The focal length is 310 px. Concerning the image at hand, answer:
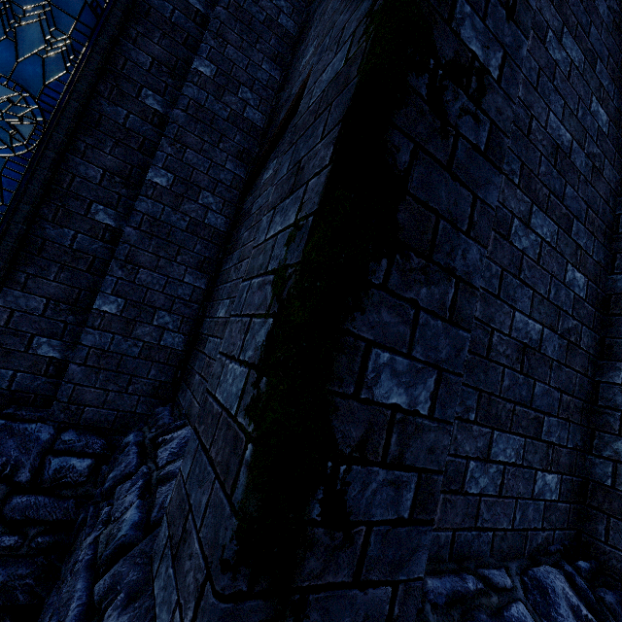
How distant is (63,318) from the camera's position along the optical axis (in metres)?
3.24

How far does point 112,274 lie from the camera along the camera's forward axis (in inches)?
127

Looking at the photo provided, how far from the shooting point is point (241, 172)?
3889mm

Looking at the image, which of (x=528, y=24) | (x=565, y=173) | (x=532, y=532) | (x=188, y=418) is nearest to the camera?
(x=528, y=24)

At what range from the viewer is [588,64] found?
2.53 m

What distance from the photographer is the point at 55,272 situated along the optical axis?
10.5ft

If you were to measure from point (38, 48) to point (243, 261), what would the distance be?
3372 mm

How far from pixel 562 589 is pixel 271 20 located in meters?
6.23

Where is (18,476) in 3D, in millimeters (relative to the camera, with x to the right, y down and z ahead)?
(-2414, 1369, 2570)

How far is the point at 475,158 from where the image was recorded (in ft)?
4.29

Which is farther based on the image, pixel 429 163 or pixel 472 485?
pixel 472 485

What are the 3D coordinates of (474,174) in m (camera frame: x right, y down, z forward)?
(0.69, -0.57, 1.30)

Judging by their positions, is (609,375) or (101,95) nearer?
(609,375)

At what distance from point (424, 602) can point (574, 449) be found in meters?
1.82

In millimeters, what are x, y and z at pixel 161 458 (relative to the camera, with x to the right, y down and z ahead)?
(-1106, 1091, 2305)

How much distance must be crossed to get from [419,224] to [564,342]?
1916 mm

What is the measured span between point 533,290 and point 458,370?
50.2 inches

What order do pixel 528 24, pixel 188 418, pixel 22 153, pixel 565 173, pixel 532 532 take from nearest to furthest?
pixel 528 24 → pixel 532 532 → pixel 565 173 → pixel 188 418 → pixel 22 153

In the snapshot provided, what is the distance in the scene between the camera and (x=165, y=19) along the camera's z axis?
12.3 feet

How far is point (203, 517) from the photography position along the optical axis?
102 centimetres

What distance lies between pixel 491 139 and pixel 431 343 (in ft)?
3.15

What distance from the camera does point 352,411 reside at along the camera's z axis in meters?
0.98

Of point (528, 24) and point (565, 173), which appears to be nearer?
point (528, 24)
